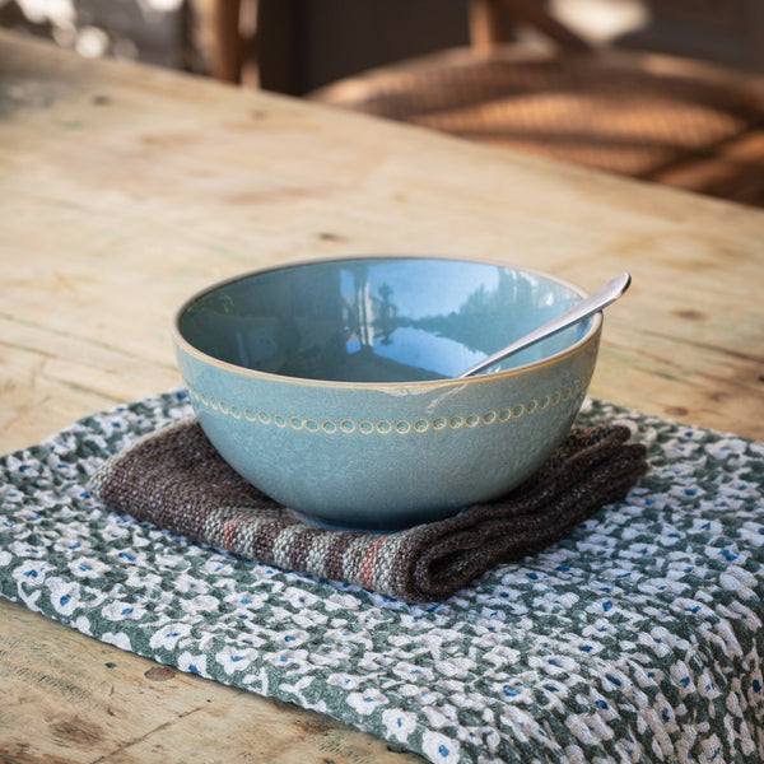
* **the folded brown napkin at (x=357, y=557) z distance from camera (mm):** 662
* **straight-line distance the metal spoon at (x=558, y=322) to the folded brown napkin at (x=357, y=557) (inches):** 4.8
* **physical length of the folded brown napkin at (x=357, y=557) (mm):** 202
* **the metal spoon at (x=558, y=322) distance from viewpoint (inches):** 27.8
